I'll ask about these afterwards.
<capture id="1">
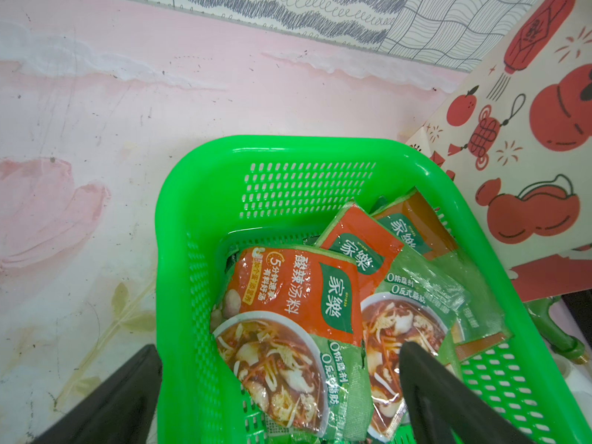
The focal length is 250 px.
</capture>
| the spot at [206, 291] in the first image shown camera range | 0.201 m. |
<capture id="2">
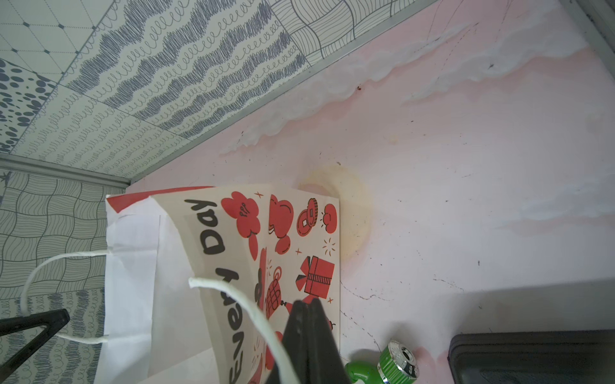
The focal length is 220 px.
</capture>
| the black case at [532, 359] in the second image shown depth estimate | 0.175 m. |
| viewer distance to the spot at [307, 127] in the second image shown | 0.417 m. |
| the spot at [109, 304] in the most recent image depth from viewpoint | 0.179 m. |
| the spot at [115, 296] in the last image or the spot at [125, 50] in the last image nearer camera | The spot at [115, 296] in the last image. |
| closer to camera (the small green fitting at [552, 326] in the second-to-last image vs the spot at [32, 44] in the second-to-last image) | The spot at [32, 44] in the second-to-last image. |
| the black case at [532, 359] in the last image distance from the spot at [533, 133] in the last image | 0.218 m. |
